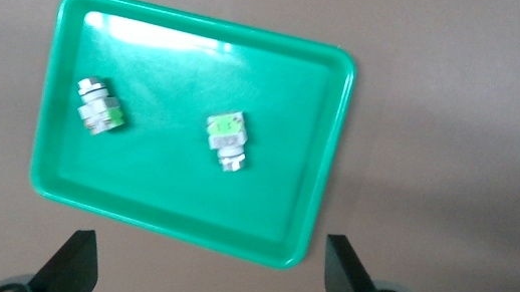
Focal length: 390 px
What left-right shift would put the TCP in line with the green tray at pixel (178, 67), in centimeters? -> Left 5.7 centimeters.
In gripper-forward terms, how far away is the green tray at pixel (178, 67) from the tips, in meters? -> 0.297 meters.
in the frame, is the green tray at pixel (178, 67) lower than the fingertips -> No.
